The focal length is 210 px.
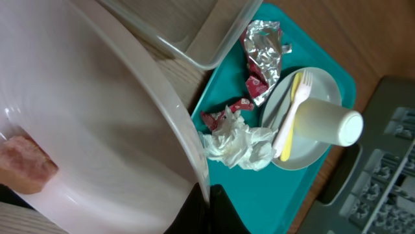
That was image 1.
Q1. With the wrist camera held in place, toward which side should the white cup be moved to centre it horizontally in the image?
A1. Left.

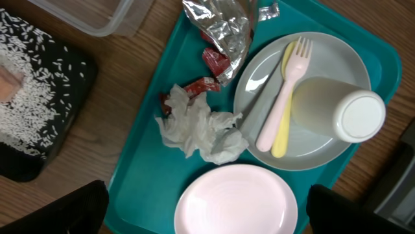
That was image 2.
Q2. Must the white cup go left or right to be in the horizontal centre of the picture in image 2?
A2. Left.

